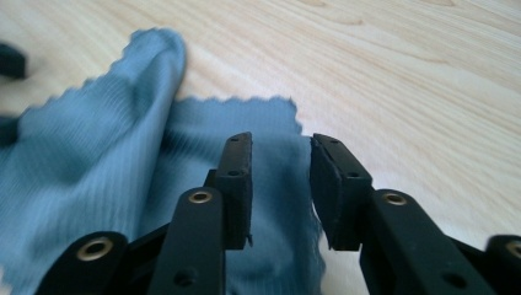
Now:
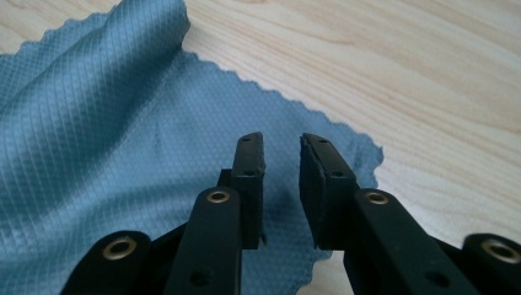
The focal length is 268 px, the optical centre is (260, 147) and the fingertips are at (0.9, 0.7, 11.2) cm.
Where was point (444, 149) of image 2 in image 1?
out of view
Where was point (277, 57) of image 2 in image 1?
[376, 71]
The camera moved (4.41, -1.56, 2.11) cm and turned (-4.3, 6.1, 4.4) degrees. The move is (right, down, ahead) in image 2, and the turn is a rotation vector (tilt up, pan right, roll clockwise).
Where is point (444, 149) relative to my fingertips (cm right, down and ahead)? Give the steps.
Match in image 1: out of view, so can't triangulate
Estimated depth: about 14.1 cm
Right of the camera = (x - centre x) * depth / focal length = (444 - 260) * 14.1 / 268 = 9.7 cm
Down from the camera = (y - centre y) * depth / focal length = (149 - 147) * 14.1 / 268 = 0.1 cm
From the fingertips = (right, down, depth) - fingertips = (9.7, 0.1, 14.1) - (0.9, 0.7, 11.2) = (8.8, -0.6, 2.9) cm
Would the fingertips close on that exact spot? no
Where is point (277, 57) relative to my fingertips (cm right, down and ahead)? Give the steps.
Match in image 1: (376, 71)
Lens distortion: small
With the camera's turn undone = (376, 71) rotated by (4.3, -6.1, -4.4) degrees = (339, 45)
Disparity in x = 339 - 277 = 62 px
Pixels from centre = 339 - 260 = 79 px
Depth = (focal length * move right - pixels from centre * move ahead) / disparity = (268 * 4.41 - 79 * 2.11) / 62 = (1181.88 - 166.69) / 62 = 1015.19 / 62 = 16.4 cm
Right of the camera = (x - centre x) * depth / focal length = (277 - 260) * 16.4 / 268 = 1.0 cm
Down from the camera = (y - centre y) * depth / focal length = (57 - 147) * 16.4 / 268 = -5.5 cm
From the fingertips = (right, down, depth) - fingertips = (1.0, -5.5, 16.4) - (0.9, 0.7, 11.2) = (0.1, -6.2, 5.2) cm
Would the fingertips close on that exact spot? no
